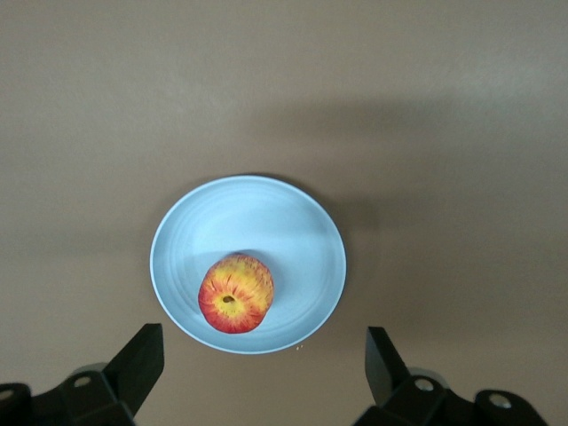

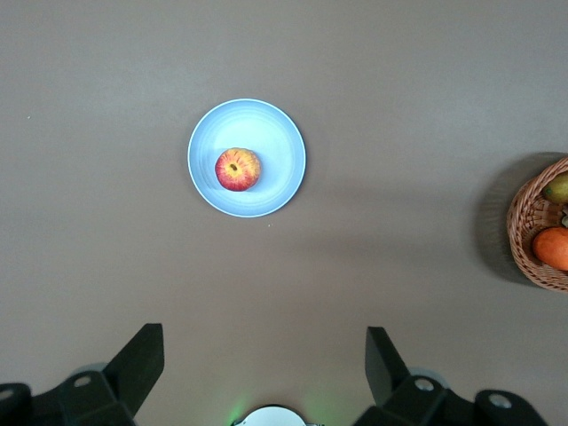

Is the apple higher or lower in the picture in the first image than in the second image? lower
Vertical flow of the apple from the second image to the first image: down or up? down
